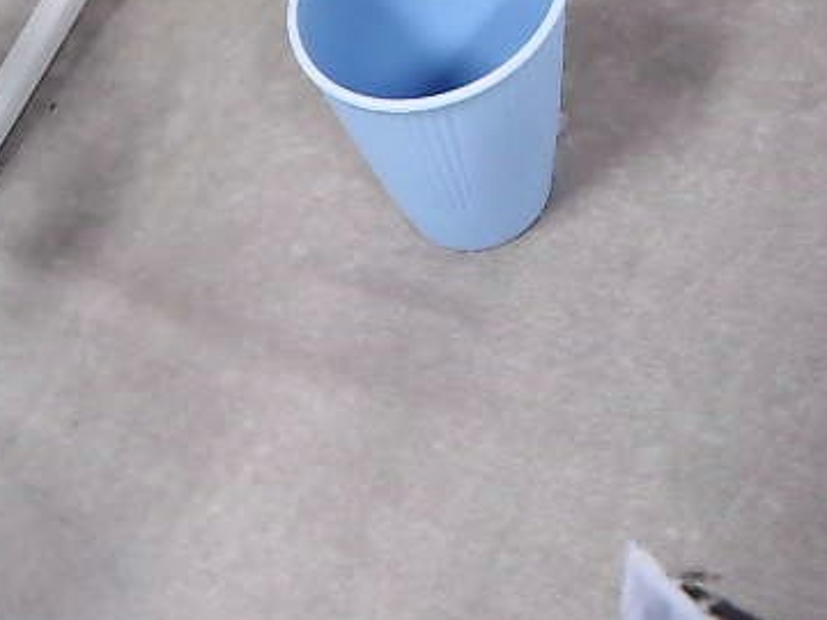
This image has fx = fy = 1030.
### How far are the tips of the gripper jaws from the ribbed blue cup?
10.9 inches.

